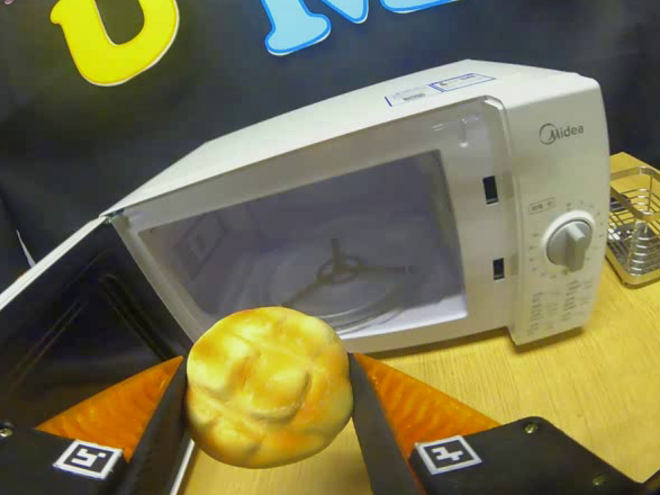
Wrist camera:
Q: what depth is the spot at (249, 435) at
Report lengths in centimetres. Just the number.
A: 10.7
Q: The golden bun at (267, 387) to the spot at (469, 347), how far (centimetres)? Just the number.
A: 26.0
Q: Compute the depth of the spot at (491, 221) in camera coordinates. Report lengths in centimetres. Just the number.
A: 22.6
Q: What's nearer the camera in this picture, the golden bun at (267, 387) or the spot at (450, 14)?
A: golden bun at (267, 387)
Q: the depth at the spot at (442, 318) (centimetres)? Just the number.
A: 29.7
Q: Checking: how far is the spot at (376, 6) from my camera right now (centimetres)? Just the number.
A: 43.9
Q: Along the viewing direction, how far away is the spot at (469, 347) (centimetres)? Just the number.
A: 31.8
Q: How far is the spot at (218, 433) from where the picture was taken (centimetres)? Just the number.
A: 10.7
